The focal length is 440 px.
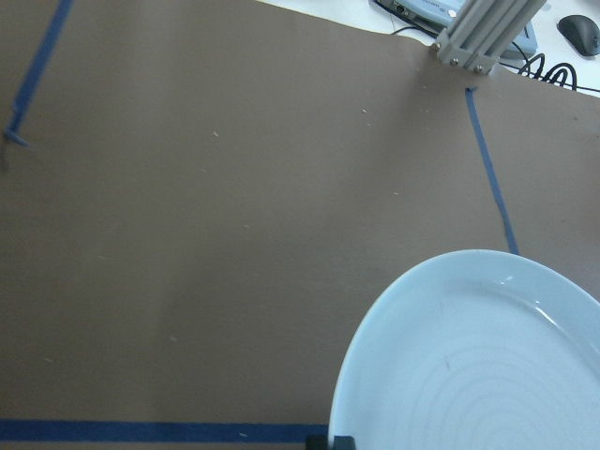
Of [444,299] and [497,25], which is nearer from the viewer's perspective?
[444,299]

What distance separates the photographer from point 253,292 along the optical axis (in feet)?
0.928

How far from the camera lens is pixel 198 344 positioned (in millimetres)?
256

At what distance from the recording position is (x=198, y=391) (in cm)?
24.3

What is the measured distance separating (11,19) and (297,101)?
0.230m

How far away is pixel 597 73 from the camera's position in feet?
2.744

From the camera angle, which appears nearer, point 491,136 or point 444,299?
point 444,299

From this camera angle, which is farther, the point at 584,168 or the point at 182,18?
the point at 584,168

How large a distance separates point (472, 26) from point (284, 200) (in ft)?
0.948

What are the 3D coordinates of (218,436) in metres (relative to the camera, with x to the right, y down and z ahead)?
(-0.044, 0.113, 0.235)

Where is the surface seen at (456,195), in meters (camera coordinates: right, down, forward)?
(0.140, -0.029, 0.391)

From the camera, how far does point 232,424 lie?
24.0 cm

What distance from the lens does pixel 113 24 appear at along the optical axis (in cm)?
36.1

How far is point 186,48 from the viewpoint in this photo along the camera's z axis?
1.225 feet

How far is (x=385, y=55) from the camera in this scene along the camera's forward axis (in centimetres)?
46.4

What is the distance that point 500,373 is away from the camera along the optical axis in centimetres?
21.7

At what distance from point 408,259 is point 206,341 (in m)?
0.166

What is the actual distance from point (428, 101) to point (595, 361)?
29.6cm

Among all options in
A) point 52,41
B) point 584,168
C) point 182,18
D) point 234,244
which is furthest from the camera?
point 584,168

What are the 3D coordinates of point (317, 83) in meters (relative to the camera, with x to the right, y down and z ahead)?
(0.016, -0.134, 0.405)

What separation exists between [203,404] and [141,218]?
12.3cm

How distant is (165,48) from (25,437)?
0.976 ft

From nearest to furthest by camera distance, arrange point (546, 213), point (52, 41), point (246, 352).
point (246, 352) < point (52, 41) < point (546, 213)
